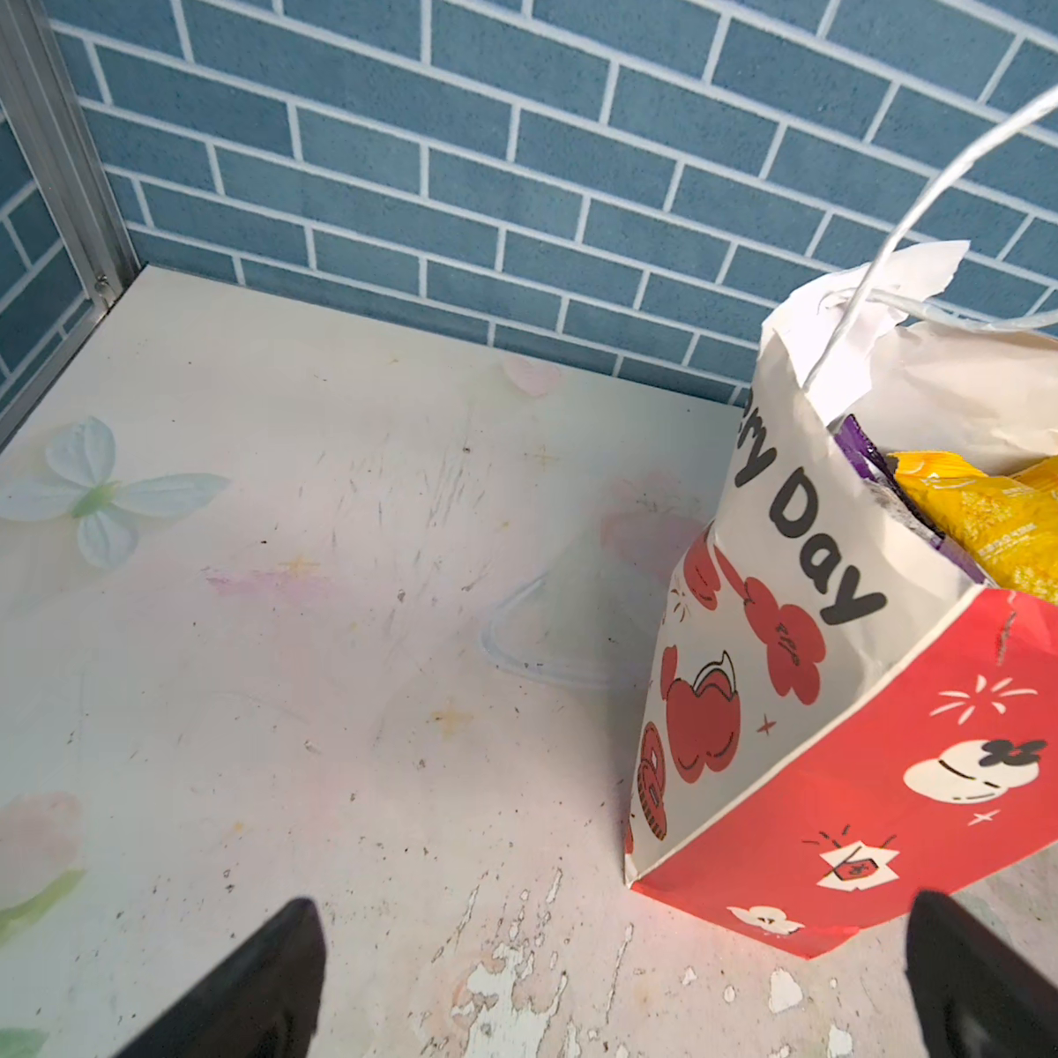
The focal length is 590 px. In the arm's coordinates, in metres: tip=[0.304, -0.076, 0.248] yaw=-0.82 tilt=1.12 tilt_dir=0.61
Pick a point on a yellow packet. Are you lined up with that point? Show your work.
Yellow packet: pixel (1054, 540)
Where the gripper would land if it went straight down: (456, 1007)
Gap right in the picture ≈ 0.173 m
Gap up in the picture ≈ 0.123 m
Picture right, in the arm's axes = (cos(yaw), sin(yaw)) = (cos(-0.82), sin(-0.82)) = (0.682, -0.731)
Picture up, in the arm's axes = (-sin(yaw), cos(yaw)) = (0.731, 0.682)
Move = gap right × picture right + gap up × picture up = 0.173 × (0.682, -0.731) + 0.123 × (0.731, 0.682) = (0.208, -0.043) m
Target = tip + move = (0.304, -0.076) + (0.208, -0.043) = (0.512, -0.119) m
Length of the move = √(0.208² + (-0.043)²) = 0.212 m
Lined up (within 0.02 m)? 0.212 ≥ 0.02, so no
